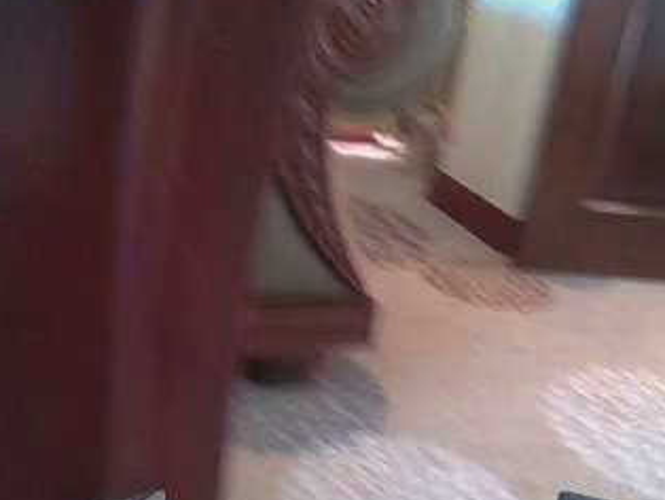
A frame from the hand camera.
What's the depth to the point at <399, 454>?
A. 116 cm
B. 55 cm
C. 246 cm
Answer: A
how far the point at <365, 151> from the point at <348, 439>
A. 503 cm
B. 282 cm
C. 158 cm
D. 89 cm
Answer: C
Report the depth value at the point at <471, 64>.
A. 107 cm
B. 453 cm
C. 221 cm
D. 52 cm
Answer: C
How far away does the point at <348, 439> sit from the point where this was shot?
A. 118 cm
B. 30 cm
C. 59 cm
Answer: A
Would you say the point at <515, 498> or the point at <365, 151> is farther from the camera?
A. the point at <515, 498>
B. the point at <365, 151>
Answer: B
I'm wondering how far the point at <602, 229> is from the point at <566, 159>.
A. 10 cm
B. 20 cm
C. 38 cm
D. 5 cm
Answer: B
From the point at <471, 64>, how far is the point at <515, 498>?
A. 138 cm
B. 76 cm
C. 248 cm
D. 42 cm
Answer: A
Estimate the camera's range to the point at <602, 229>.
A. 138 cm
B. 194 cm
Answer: B
